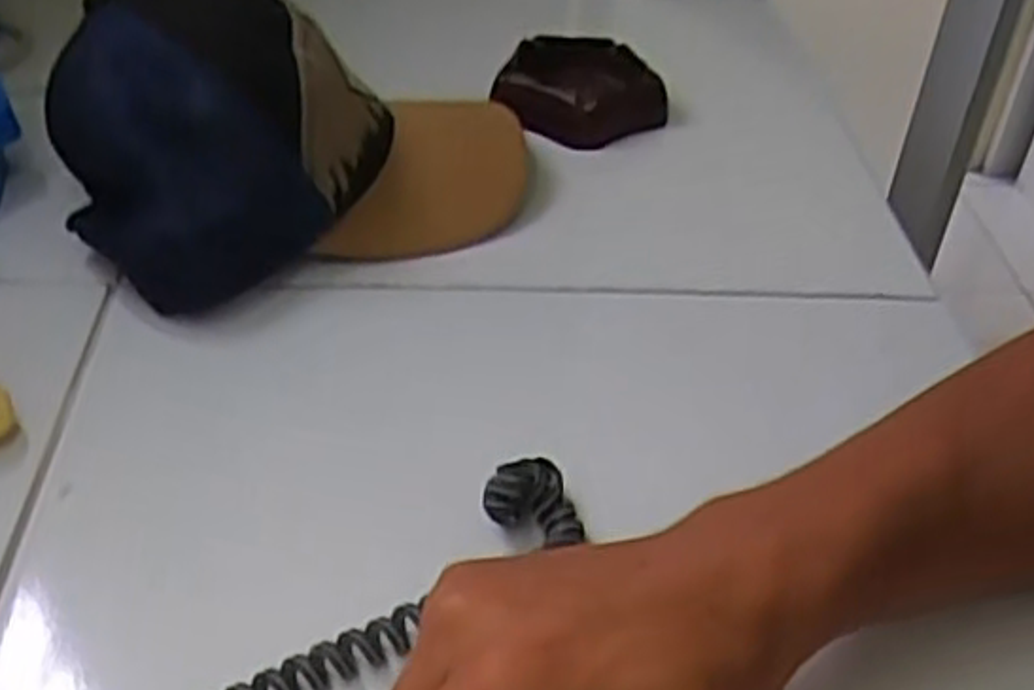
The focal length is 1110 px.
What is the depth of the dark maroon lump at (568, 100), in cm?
67.4
